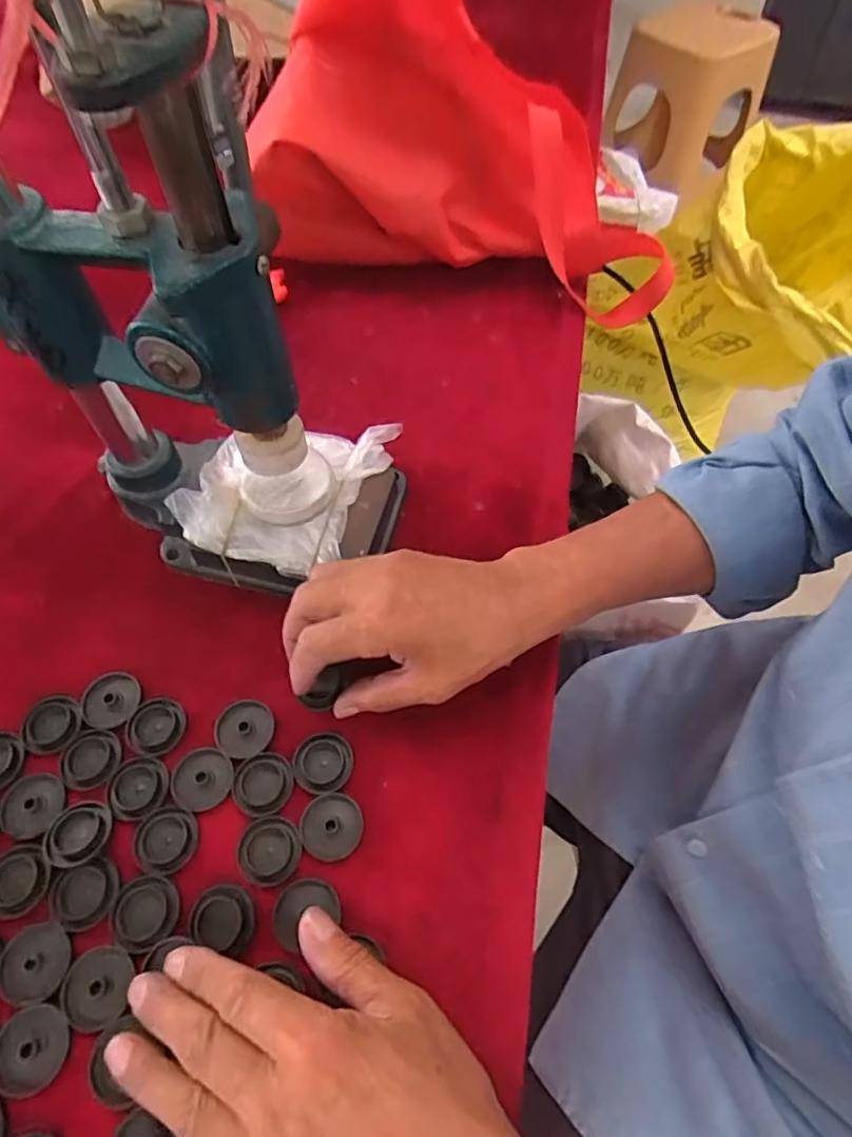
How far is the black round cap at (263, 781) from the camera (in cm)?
33.0
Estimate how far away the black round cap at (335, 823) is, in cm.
32.1
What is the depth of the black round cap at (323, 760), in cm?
33.7
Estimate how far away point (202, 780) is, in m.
0.330
